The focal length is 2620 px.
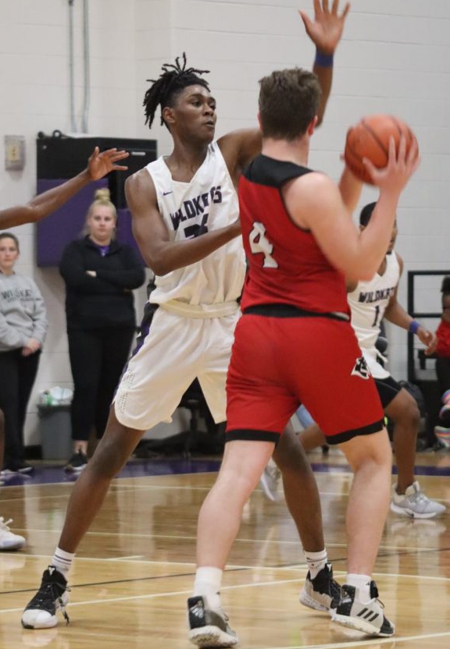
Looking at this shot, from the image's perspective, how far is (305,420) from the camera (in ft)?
71.9

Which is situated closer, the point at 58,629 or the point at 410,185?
the point at 58,629

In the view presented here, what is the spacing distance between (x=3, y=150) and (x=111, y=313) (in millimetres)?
2464

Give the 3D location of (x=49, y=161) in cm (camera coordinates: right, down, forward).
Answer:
(-151, -140, 2258)

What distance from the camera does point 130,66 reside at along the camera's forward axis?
23659 millimetres

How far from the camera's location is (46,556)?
12.3m

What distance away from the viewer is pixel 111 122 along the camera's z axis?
77.3ft

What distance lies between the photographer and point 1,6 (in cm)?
2257

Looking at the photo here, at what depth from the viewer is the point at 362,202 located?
24971 millimetres

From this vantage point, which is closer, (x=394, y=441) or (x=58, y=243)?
(x=394, y=441)

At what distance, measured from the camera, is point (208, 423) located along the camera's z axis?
22811 millimetres

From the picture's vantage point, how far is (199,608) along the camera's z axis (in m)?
7.71

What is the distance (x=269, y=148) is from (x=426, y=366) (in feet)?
58.3

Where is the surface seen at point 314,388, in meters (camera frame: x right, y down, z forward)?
(0.27, 0.20, 7.97)

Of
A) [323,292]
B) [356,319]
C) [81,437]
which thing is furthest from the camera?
[81,437]

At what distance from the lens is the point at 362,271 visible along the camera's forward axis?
7770mm

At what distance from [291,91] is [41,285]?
1518 cm

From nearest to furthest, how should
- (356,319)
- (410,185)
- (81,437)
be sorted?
1. (356,319)
2. (81,437)
3. (410,185)

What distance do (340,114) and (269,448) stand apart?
16909mm

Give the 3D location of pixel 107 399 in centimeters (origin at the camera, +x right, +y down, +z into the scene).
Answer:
(-95, 61, 2125)

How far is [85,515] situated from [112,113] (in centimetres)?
1448

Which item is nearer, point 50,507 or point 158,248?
point 158,248

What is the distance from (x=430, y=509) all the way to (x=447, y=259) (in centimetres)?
1149
